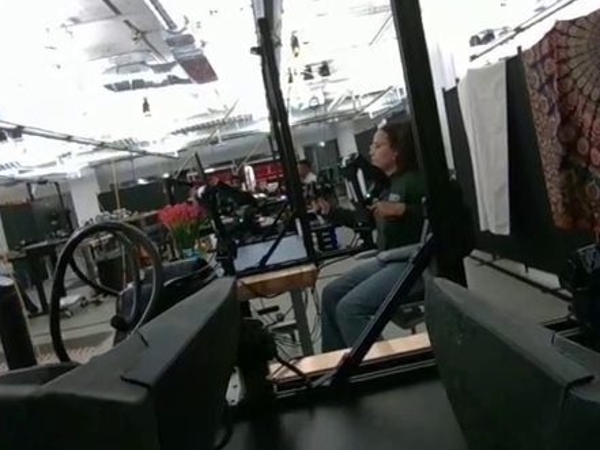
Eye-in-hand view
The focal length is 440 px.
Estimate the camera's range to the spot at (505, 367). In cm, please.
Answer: 7.3 cm
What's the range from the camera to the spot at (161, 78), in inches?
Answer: 196.4 in
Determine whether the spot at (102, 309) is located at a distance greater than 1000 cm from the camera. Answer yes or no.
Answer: no
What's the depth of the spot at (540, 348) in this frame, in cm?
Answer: 6.9 cm
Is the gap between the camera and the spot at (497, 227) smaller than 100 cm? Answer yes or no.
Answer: no
